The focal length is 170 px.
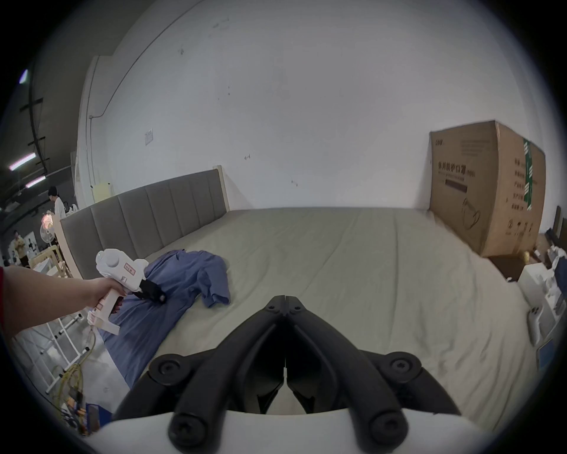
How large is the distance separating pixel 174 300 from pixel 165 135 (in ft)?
5.817

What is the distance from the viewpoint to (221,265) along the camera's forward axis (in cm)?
52.1

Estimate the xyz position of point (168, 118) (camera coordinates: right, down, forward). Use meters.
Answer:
(-1.181, -1.121, 1.230)

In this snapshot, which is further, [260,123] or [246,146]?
[246,146]

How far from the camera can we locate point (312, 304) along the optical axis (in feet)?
1.160

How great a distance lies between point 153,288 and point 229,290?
0.222 meters

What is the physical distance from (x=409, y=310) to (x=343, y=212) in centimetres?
72.7

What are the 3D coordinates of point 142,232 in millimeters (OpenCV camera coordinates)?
(-714, 24, 661)

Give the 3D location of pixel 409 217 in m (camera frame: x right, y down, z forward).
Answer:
(0.682, -0.056, 0.745)

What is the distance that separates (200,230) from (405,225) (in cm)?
113.1

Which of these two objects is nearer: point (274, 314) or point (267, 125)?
point (274, 314)

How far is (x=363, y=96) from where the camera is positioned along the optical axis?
0.739m

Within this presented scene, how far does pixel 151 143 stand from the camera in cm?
142.3

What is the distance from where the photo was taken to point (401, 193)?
0.886 metres

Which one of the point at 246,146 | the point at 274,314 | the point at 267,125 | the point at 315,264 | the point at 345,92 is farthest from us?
the point at 246,146

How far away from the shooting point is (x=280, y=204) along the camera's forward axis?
3.959ft

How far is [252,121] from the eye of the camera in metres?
1.030

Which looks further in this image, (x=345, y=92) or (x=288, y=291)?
(x=345, y=92)

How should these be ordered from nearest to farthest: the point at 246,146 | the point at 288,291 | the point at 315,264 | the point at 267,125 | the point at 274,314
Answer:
the point at 274,314, the point at 288,291, the point at 315,264, the point at 267,125, the point at 246,146

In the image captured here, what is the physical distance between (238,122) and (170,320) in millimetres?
1255

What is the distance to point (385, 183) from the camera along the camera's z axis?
35.66 inches

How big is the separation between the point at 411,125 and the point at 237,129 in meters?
1.190

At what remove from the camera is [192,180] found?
0.973 meters
